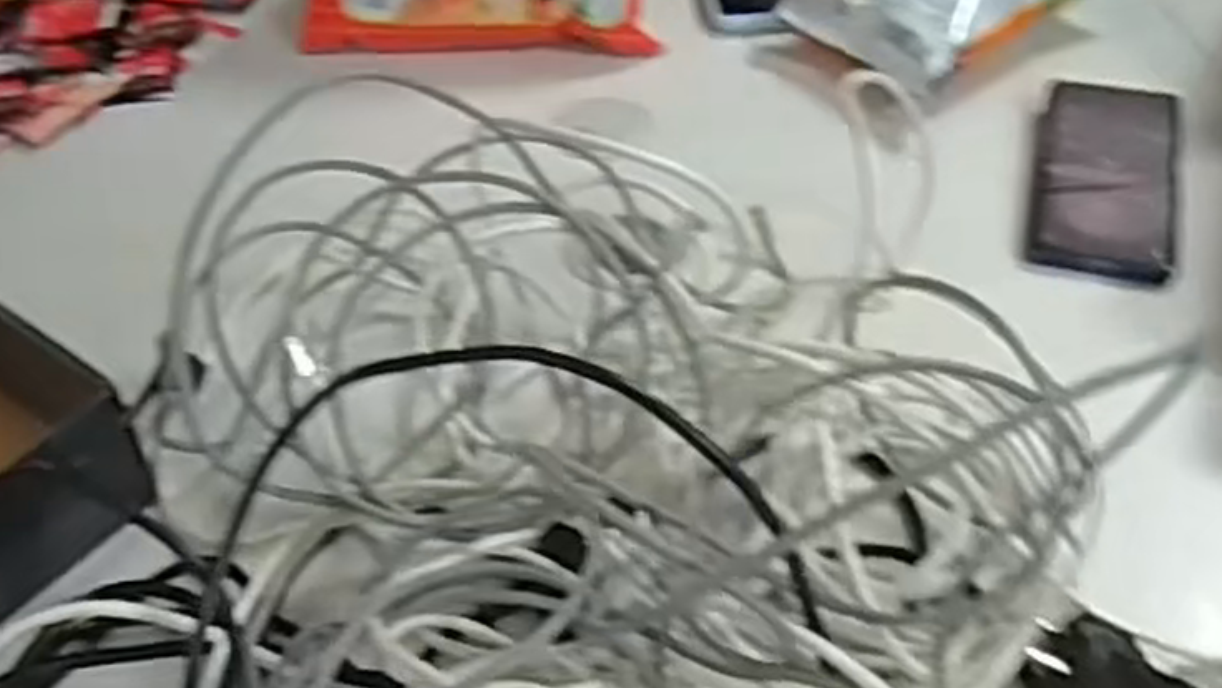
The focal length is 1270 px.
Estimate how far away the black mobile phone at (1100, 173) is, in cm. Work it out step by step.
Edges: (1103, 85), (1103, 281)
True size across the view ≈ 11.4 cm
Size in the image = 281 - 85 = 196 px
Distance from the camera = focal length × true size / size in the image = 1270 × 11.4 / 196 = 73.9 cm
